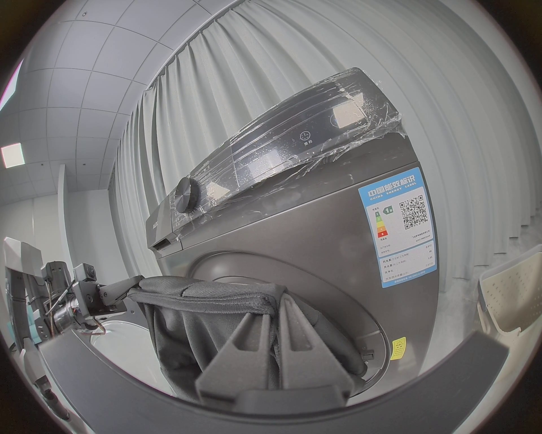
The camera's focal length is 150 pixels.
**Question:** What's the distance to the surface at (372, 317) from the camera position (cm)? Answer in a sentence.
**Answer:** I'd say 13.7 cm.

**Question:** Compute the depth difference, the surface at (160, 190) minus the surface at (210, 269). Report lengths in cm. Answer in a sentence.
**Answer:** My estimate is 85.3 cm.

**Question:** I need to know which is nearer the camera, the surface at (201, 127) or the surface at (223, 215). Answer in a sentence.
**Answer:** It looks like the surface at (223, 215) is nearer.

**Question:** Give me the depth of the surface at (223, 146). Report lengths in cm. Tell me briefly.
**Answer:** About 19.1 cm.

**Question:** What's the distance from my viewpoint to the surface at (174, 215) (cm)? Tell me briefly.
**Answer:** Roughly 25.4 cm.

